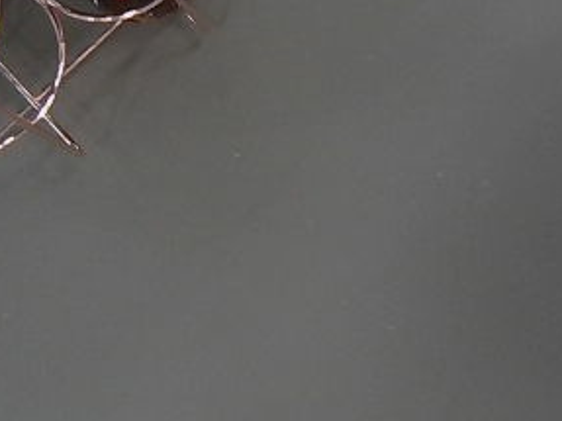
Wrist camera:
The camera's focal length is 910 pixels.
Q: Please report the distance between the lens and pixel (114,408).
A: 468 millimetres.
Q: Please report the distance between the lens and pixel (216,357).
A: 457 millimetres.
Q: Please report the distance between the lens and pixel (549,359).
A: 411 millimetres.
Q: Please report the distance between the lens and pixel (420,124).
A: 443 millimetres.
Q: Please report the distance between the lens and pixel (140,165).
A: 483 millimetres.
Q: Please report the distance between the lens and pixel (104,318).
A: 476 millimetres.
